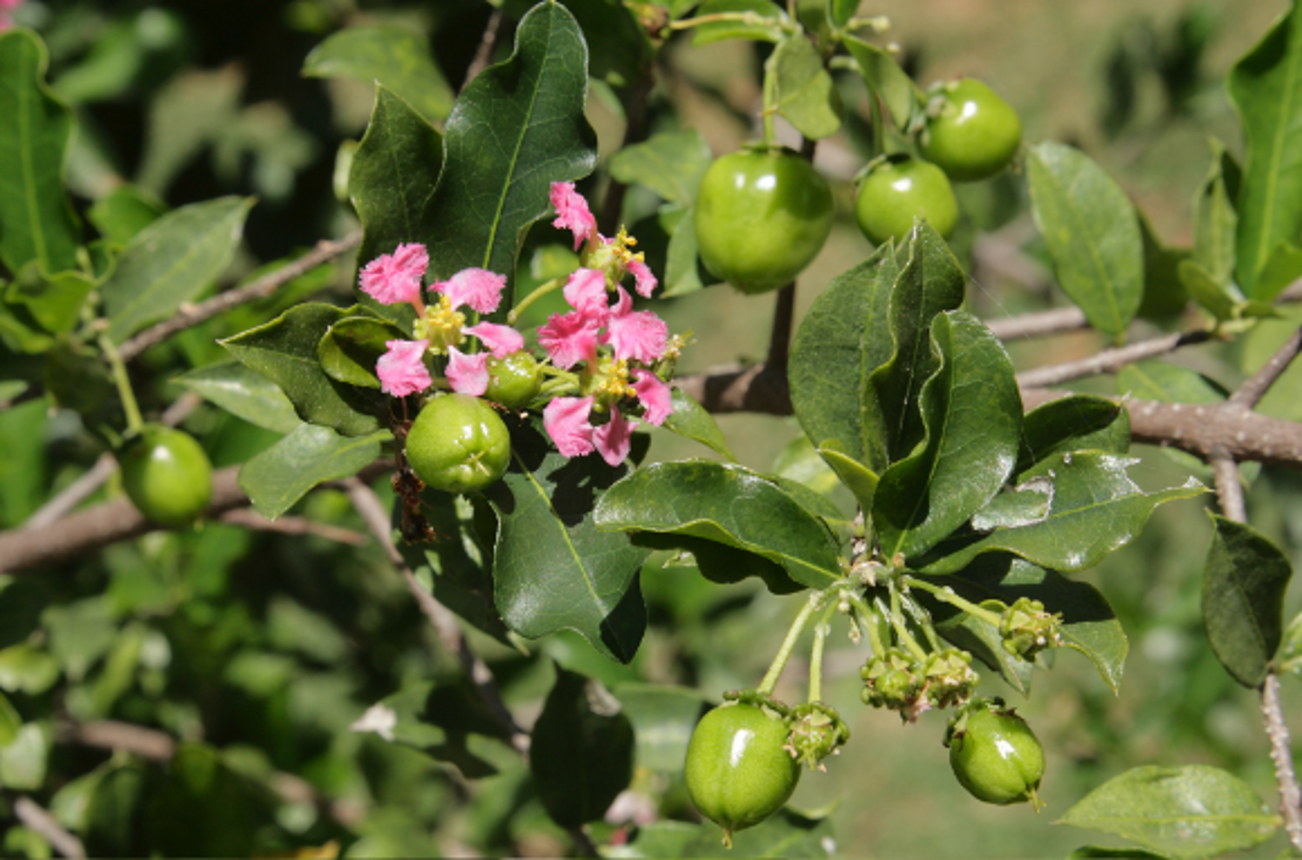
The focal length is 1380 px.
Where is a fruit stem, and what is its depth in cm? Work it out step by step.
Position in the image: (122, 387)
Edges: (104, 335), (138, 432)
Size in the image = √((138 - 104)² + (432 - 335)²) = 103 px
Real size ≈ 1.6 cm
Distance from the camera = focal length · real size / size in the image = 1380 · 1.6 / 103 = 21.4 cm
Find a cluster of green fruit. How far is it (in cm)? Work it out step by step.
Position in the image: (890, 196)
Edges: (699, 243), (1020, 126)
Size in the image = √((1020 - 699)² + (243 - 126)²) = 342 px
Real size ≈ 4.6 cm
Distance from the camera = focal length · real size / size in the image = 1380 · 4.6 / 342 = 18.6 cm
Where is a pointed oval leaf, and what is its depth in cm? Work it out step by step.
Position in the image: (1087, 234)
Edges: (1047, 142), (1125, 328)
Size in the image = √((1125 - 1047)² + (328 - 142)²) = 202 px
Real size ≈ 3.2 cm
Distance from the camera = focal length · real size / size in the image = 1380 · 3.2 / 202 = 21.9 cm
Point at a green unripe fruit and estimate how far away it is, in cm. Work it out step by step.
Position in the image: (762, 218)
Edges: (728, 281), (795, 153)
Size in the image = √((795 - 728)² + (281 - 153)²) = 144 px
Real size ≈ 1.9 cm
Distance from the camera = focal length · real size / size in the image = 1380 · 1.9 / 144 = 18.2 cm
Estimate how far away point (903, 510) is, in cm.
16.2
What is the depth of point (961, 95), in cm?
20.1
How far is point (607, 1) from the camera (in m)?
0.192
